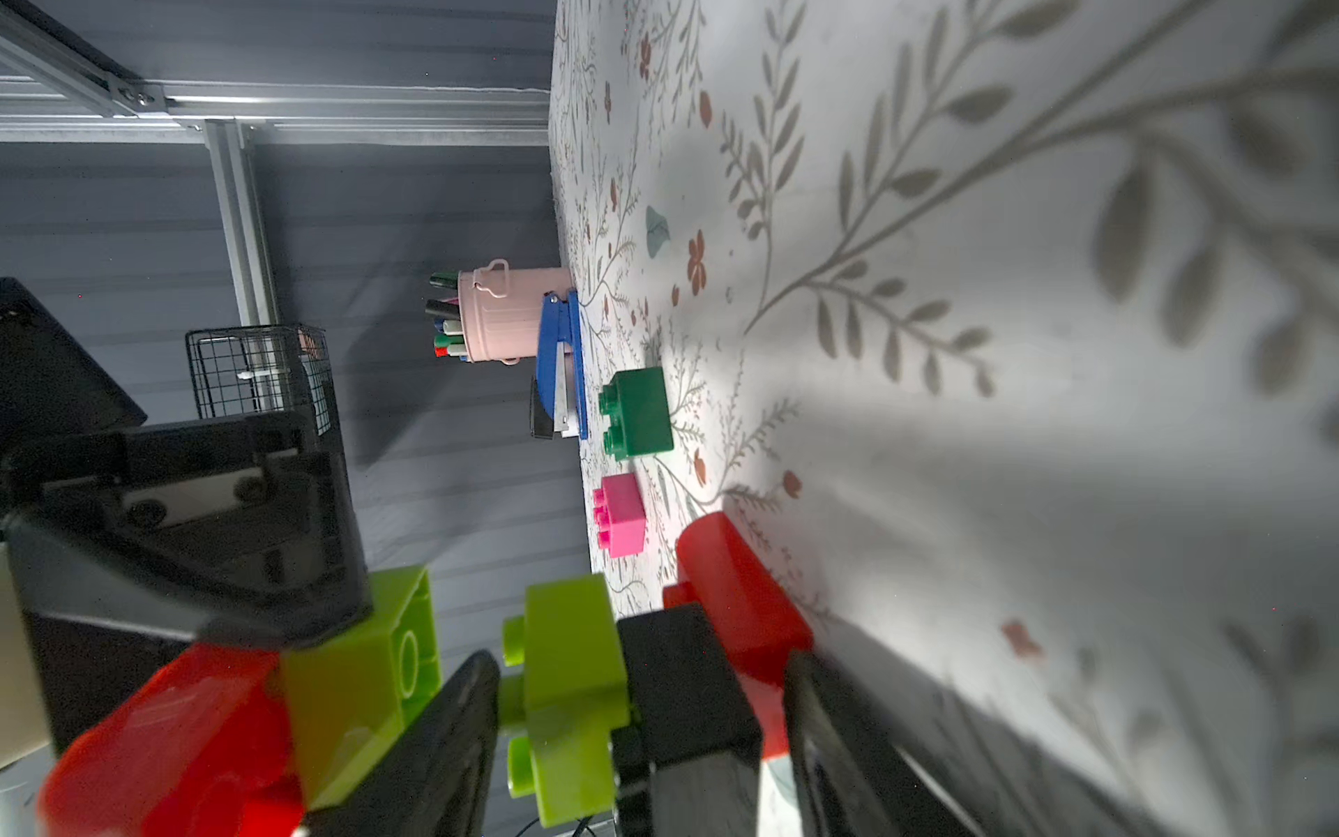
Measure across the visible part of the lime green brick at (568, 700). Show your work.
Physical span: about 2.4 cm
Edges: (499, 710), (627, 692)
Apparent span = sqrt((627 - 499)^2 + (710 - 692)^2) = 129 px
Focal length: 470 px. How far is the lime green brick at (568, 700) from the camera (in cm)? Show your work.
Depth = focal length * physical span / apparent span = 470 * 2.4 / 129 = 8.7 cm
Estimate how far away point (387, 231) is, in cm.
60.4
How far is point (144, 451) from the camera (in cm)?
13.0
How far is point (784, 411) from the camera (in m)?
0.10
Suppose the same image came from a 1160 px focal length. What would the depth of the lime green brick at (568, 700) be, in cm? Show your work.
Depth = focal length * physical span / apparent span = 1160 * 2.4 / 129 = 21.6 cm
